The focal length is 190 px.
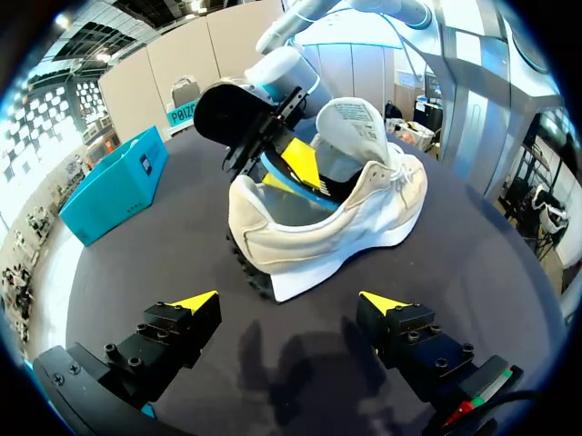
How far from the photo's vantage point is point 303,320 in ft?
0.572

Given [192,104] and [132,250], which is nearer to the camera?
[132,250]

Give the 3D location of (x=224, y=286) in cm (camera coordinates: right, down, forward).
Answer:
(-7.8, 7.7, 21.2)

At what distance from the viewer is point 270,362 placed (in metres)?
0.147

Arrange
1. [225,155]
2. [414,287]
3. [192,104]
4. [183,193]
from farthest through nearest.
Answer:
1. [192,104]
2. [225,155]
3. [183,193]
4. [414,287]

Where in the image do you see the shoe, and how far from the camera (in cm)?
(336,222), 14.7 cm

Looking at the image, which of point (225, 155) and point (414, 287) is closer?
point (414, 287)

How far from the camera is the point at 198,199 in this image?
0.347m

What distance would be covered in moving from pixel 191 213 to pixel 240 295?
0.199 metres

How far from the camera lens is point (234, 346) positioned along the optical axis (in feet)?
0.527

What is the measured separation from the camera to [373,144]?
15.0cm

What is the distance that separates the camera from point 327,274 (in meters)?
0.193

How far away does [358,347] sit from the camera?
14.5cm

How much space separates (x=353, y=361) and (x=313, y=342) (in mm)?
44

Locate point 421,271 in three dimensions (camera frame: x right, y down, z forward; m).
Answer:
(0.156, 0.058, 0.184)

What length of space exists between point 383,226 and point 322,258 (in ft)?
0.244

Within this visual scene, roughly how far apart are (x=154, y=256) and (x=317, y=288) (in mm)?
264

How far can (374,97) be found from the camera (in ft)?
6.860
